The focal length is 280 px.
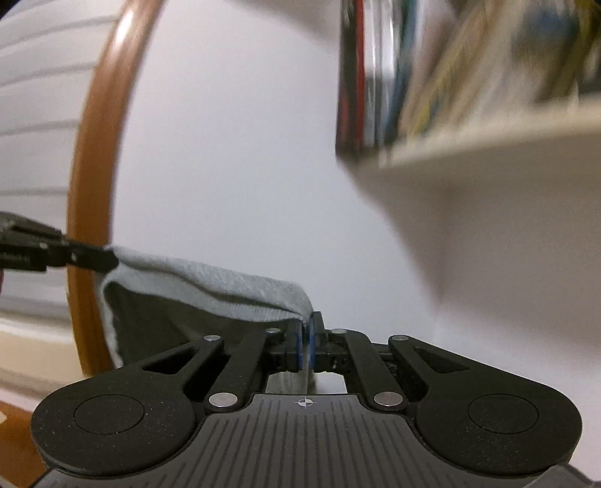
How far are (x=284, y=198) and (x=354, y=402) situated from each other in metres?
0.39

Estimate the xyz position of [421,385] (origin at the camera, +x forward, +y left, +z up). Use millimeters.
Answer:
(63, -30, -34)

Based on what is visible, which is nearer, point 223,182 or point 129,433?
point 129,433

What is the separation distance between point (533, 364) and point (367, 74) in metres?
0.57

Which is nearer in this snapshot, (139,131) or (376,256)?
(139,131)

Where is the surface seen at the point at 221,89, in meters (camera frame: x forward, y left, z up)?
(0.367, 0.133, 0.259)

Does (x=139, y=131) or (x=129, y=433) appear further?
(x=139, y=131)

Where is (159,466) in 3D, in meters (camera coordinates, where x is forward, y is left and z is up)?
(0.034, 0.026, -0.038)

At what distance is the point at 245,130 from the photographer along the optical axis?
39.0cm

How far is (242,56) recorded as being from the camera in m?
0.37

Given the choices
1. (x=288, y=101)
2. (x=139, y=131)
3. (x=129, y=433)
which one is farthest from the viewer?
(x=288, y=101)

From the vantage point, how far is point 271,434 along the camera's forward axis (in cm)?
4.7

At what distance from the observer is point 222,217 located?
391 millimetres

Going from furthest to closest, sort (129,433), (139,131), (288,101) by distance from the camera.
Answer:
(288,101)
(139,131)
(129,433)

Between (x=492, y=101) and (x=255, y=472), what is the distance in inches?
14.91

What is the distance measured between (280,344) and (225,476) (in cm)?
6.6

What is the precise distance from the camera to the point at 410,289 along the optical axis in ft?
1.73

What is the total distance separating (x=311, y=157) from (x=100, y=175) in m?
0.33

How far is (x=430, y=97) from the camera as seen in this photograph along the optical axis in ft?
1.04

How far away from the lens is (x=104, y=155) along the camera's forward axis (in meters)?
0.31

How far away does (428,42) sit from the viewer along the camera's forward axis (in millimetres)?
289

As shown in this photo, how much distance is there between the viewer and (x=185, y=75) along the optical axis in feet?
1.12

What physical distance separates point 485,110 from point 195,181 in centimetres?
40.0
